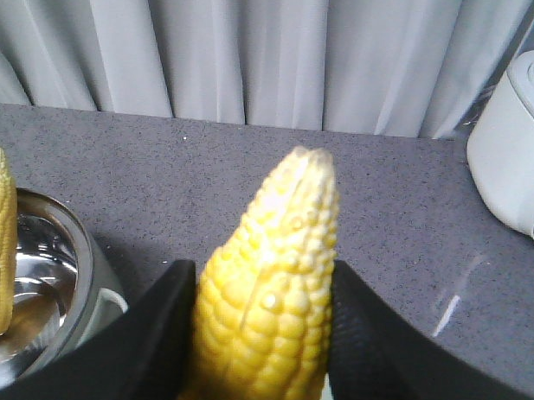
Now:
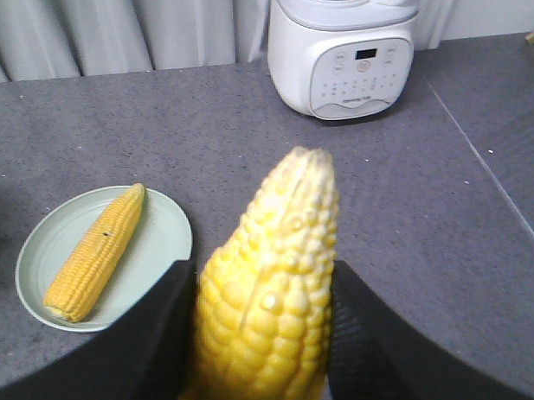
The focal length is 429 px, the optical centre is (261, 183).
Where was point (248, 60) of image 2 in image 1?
[437, 137]
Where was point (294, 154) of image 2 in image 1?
moved
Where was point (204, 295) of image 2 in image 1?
moved
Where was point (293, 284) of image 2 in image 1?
moved
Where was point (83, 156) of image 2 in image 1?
hidden
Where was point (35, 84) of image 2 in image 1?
[201, 126]
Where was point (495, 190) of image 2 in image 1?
out of view
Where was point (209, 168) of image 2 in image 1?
[389, 278]
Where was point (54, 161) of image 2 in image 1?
[214, 226]
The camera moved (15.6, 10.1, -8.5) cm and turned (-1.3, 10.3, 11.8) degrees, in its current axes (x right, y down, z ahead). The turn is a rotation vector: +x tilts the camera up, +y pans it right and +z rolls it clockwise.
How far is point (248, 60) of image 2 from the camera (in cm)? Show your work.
Same point in image 1: (437, 137)
Lens distortion: small
Without the rotation = (437, 137) rotated by (1.3, -10.3, -11.8) degrees = (340, 104)
Shift in x = 340 - 248 = 92 px
Pixels from centre = 340 - 261 = 79 px
Depth = (focal length * move right - pixels from centre * move ahead) / shift = (429 * 15.6 - 79 * (-8.5)) / 92 = (6692.4 - (-671.5)) / 92 = 7363.9 / 92 = 80.0 cm
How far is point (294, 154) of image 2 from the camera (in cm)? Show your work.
Same point in image 1: it moved, so can't triangulate
Depth by eye: about 11.4 cm
